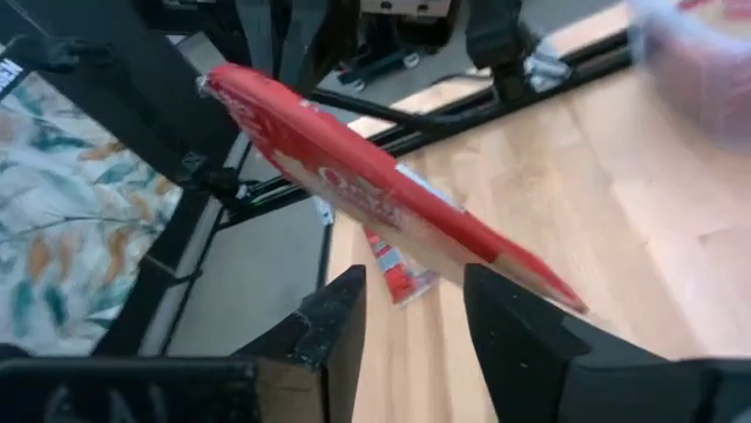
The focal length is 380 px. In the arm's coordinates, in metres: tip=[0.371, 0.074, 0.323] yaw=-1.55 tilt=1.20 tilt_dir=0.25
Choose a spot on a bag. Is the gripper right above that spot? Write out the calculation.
Bag: at (376, 187)
Spot straight below the gripper: below the picture
Offset right in the picture: about -0.007 m
Offset up in the picture: about 0.033 m
Picture right, in the arm's axes = (cos(yaw), sin(yaw)) = (cos(-1.55), sin(-1.55)) = (0.021, -1.000)
Picture up, in the arm's axes = (-sin(yaw), cos(yaw)) = (1.000, 0.021)
Move = offset right * picture right + offset up * picture up = -0.007 * (0.021, -1.000) + 0.033 * (1.000, 0.021) = (0.033, 0.008) m
Target = tip + move = (0.371, 0.074) + (0.033, 0.008) = (0.404, 0.082) m
Distance to move = sqrt(0.033^2 + 0.008^2) = 0.034 m
Lined up (within 0.02 m)? 0.034 >= 0.02, so no
